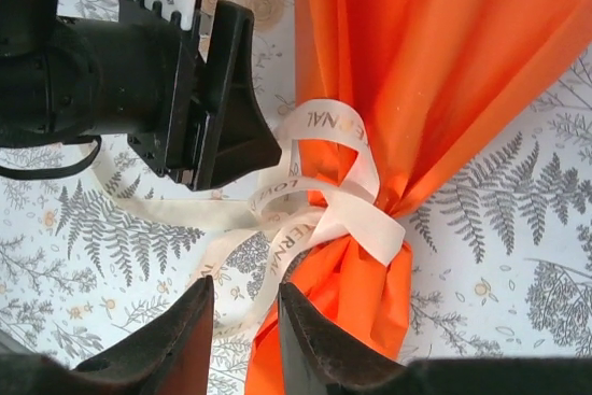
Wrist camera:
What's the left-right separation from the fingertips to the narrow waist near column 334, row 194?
right: 5.3 centimeters
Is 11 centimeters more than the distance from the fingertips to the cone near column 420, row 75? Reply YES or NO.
NO
